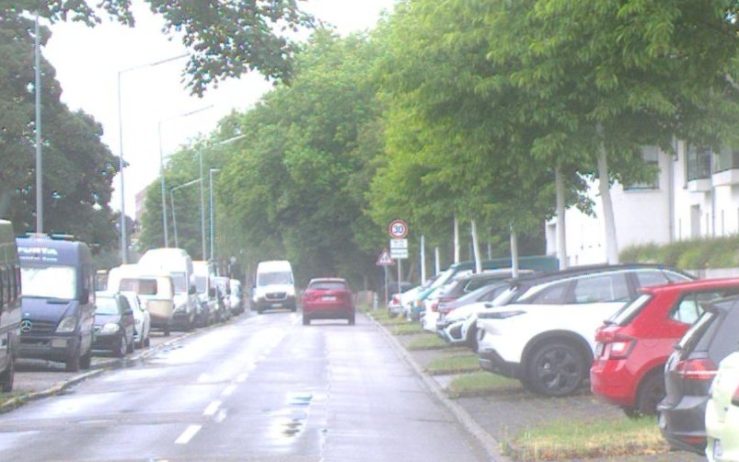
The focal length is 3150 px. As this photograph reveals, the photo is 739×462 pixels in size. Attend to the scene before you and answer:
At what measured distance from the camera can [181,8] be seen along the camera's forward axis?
39.3 meters

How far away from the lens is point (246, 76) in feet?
136

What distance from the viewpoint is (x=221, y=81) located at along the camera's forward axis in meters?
41.4

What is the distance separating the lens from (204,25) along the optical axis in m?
41.0

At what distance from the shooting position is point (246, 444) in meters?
31.1

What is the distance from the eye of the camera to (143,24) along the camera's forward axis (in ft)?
132
